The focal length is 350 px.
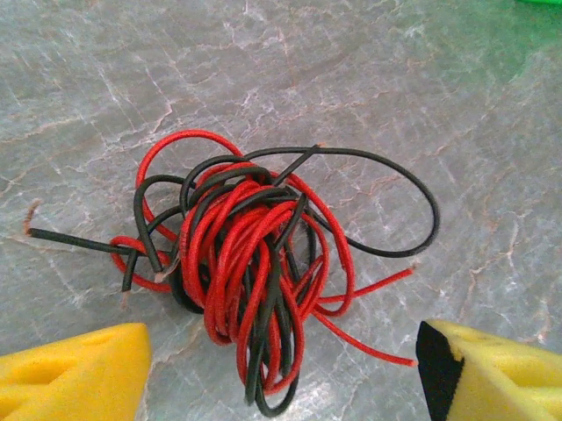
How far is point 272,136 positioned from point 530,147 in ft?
0.848

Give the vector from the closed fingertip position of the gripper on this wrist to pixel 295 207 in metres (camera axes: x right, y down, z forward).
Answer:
(0.006, -0.036, 0.047)

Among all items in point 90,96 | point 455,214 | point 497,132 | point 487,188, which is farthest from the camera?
point 497,132

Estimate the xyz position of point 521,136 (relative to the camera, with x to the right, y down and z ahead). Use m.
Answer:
(0.219, -0.067, 0.306)

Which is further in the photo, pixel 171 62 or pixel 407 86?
pixel 407 86

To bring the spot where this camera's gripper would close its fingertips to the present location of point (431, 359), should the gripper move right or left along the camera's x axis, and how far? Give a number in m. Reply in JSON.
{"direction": "right", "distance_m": 0.037}

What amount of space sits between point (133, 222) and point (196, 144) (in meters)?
0.050

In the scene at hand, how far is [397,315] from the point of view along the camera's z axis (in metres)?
0.206

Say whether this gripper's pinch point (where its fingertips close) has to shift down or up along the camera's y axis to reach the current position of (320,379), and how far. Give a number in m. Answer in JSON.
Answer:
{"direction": "down", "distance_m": 0.052}

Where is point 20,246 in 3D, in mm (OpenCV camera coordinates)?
(-102, 14, 136)

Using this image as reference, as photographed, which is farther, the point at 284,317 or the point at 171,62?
the point at 171,62

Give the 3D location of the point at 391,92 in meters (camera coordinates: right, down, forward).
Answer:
(0.082, -0.085, 0.246)

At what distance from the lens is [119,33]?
171 mm

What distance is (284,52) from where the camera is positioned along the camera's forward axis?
212 mm

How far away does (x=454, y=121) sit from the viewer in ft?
0.886

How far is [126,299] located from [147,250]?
42 mm

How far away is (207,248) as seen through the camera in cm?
12.5

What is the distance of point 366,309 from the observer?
0.198 meters

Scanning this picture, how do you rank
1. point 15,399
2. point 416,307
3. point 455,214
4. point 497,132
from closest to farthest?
1. point 15,399
2. point 416,307
3. point 455,214
4. point 497,132

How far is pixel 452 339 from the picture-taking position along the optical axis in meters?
0.076

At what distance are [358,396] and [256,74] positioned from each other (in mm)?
188

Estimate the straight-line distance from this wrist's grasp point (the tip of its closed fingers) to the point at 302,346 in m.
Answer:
0.044

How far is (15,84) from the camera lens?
14.7cm

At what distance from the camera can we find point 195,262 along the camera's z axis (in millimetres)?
119

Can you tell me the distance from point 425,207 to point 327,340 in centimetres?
11.6

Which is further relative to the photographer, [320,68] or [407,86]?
[407,86]
